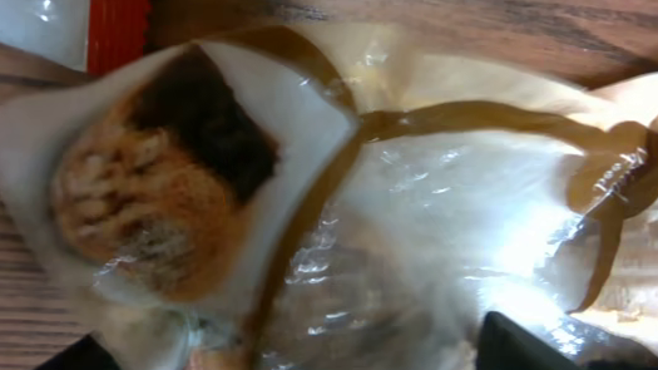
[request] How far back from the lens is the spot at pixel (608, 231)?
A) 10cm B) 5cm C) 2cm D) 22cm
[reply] A) 10cm
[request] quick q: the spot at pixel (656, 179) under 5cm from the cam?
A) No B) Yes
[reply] A) No
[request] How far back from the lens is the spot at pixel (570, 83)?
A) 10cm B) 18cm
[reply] A) 10cm
